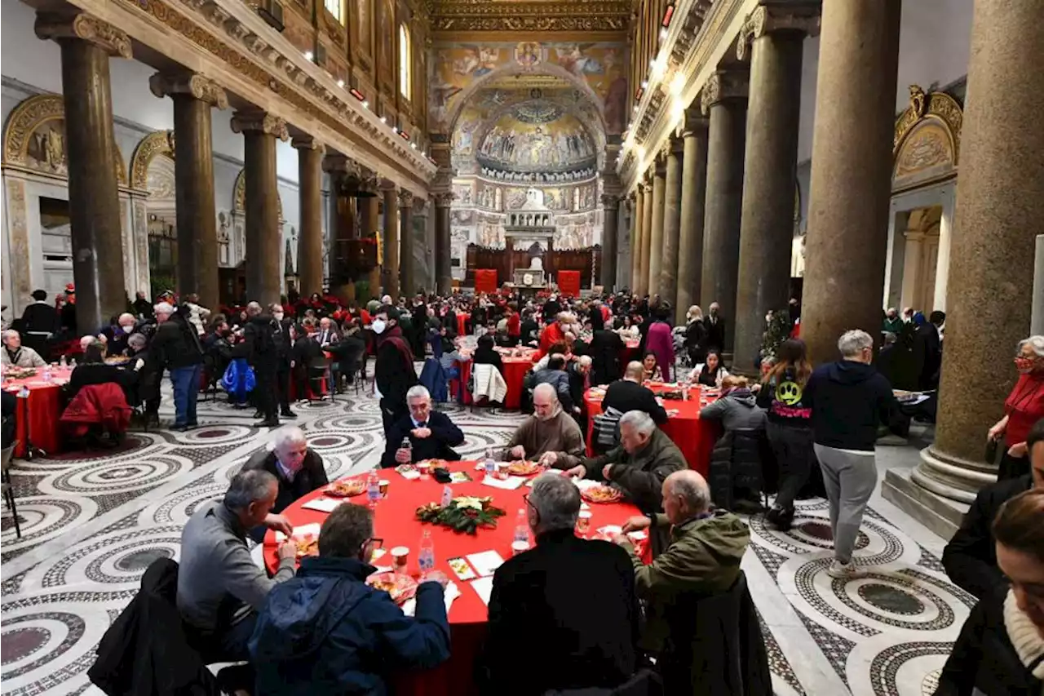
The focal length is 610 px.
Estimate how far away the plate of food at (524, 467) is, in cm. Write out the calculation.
Edges: (506, 468), (539, 469)
Actual size ≈ 21.6 cm
Apparent size = √((539 - 506)² + (469 - 468)²) = 33 px
Distance = focal length · actual size / apparent size = 610 · 21.6 / 33 = 399.3 cm
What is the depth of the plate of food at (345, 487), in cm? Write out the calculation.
Edges: (323, 491), (366, 485)
Actual size ≈ 24.4 cm
Apparent size = √((366 - 323)² + (491 - 485)²) = 43 px
Distance = focal length · actual size / apparent size = 610 · 24.4 / 43 = 346.1 cm
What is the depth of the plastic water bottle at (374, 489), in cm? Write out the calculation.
Edges: (371, 470), (375, 508)
Actual size ≈ 21.0 cm
Apparent size = √((375 - 371)² + (508 - 470)²) = 38 px
Distance = focal length · actual size / apparent size = 610 · 21.0 / 38 = 337.1 cm
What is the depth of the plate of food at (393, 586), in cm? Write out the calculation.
Edges: (376, 572), (412, 597)
Actual size ≈ 17.5 cm
Apparent size = √((412 - 376)² + (597 - 572)²) = 44 px
Distance = focal length · actual size / apparent size = 610 · 17.5 / 44 = 242.6 cm
